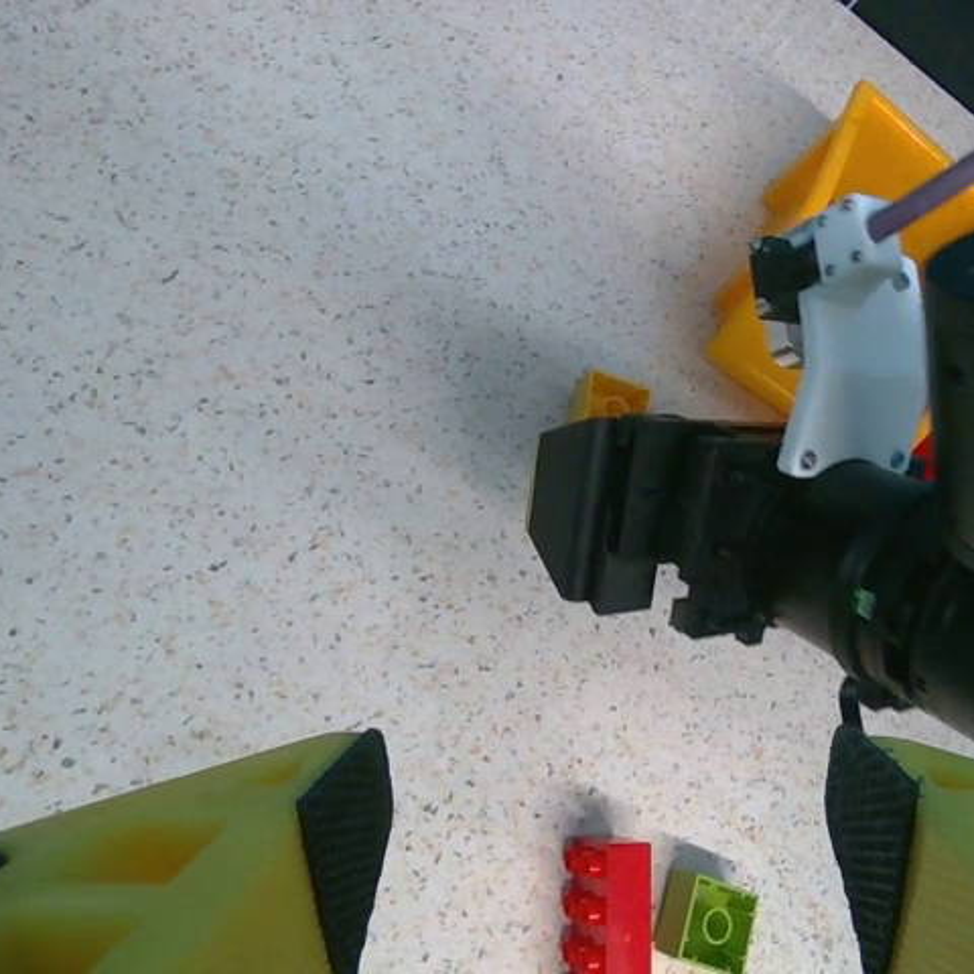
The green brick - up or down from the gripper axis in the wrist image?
Down.
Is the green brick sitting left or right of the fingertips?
Right.
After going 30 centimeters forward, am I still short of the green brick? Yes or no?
No.
